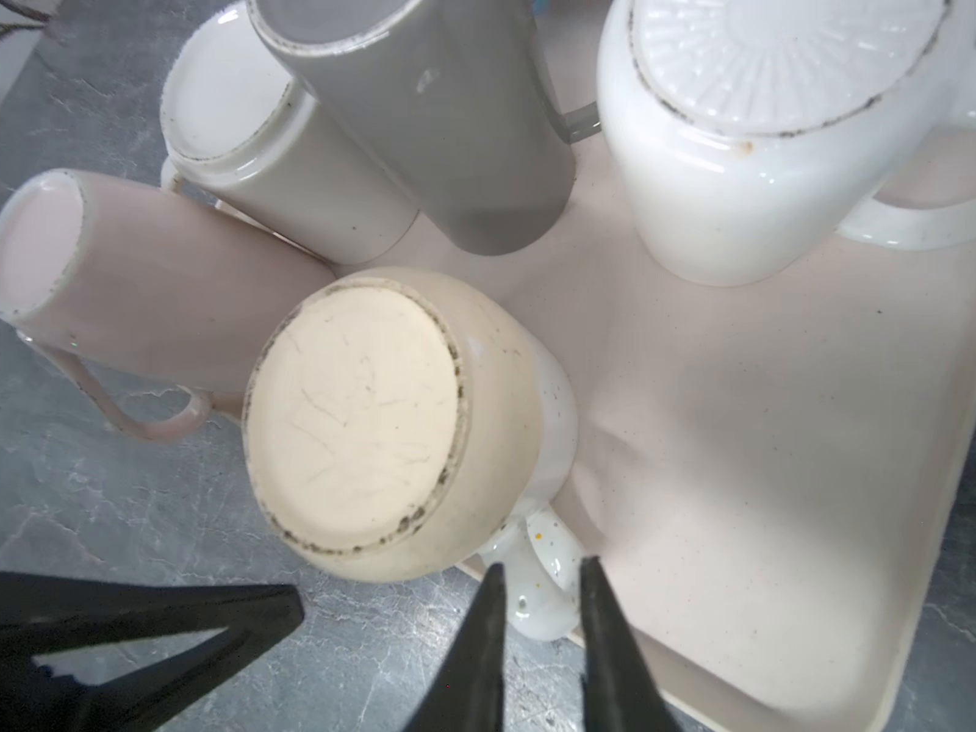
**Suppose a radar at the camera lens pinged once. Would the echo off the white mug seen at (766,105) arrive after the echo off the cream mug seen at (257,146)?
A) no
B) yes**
A)

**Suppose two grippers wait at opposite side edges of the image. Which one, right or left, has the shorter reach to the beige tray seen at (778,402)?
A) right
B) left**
A)

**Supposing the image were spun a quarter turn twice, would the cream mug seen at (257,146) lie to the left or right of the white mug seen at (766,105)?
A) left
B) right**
B)

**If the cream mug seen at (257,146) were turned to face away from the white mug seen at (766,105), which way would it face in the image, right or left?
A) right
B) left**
B)

